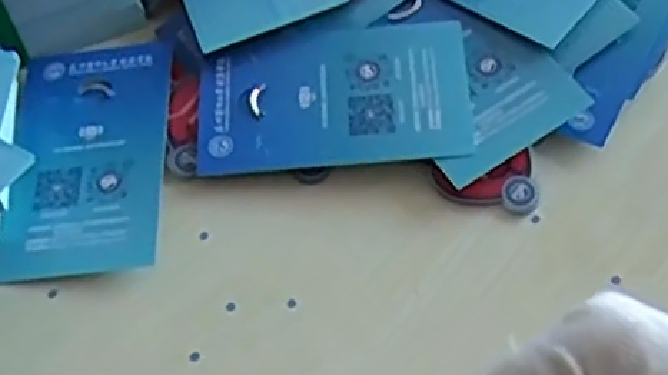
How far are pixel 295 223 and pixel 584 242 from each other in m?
0.135

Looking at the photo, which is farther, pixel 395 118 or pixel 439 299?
pixel 395 118

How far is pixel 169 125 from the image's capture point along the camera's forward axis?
0.472m

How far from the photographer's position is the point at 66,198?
453mm

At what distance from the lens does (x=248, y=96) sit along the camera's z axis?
47.1 centimetres

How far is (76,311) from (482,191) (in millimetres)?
196

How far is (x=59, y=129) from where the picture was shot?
476 millimetres

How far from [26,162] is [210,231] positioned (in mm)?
90

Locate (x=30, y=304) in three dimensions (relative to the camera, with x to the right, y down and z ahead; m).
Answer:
(-0.138, 0.053, 0.424)

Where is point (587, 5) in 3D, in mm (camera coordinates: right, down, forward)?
(131, -94, 481)

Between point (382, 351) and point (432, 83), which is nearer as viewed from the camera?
point (382, 351)

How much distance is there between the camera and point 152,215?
0.444 metres

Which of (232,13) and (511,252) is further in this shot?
(232,13)

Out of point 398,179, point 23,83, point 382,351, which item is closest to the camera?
point 382,351

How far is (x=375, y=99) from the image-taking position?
464 mm

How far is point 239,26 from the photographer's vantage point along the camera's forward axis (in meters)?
0.486

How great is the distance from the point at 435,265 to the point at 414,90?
9.3cm

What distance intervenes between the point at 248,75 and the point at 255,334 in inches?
5.50

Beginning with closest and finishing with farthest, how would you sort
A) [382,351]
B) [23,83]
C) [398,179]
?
1. [382,351]
2. [398,179]
3. [23,83]

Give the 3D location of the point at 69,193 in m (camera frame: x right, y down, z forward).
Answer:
(-0.129, 0.003, 0.454)

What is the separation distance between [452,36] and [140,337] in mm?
218

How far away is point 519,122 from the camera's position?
0.452 metres

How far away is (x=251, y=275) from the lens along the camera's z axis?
428 millimetres
